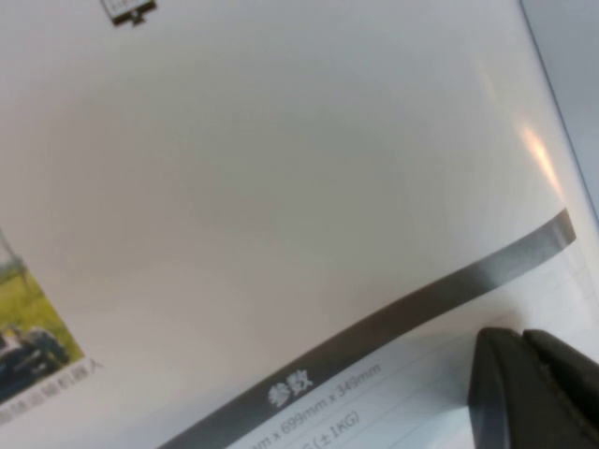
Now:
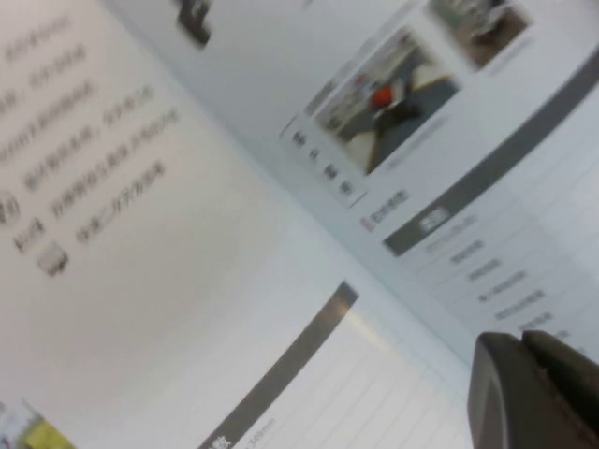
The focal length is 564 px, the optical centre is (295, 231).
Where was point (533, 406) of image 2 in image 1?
on the gripper
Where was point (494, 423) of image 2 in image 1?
on the gripper
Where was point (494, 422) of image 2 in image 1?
on the gripper
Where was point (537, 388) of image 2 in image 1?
on the gripper
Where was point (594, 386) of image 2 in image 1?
on the gripper
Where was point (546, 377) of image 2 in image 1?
on the gripper
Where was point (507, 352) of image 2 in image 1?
on the gripper
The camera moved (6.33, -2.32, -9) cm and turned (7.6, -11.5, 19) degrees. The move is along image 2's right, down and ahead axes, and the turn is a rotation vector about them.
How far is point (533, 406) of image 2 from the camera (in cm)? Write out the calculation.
In image 1: it moves with the camera, so can't triangulate
Depth by eye ≈ 8.3 cm
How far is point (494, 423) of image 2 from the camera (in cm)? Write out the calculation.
In image 1: it moves with the camera, so can't triangulate
Depth by eye ≈ 9.8 cm
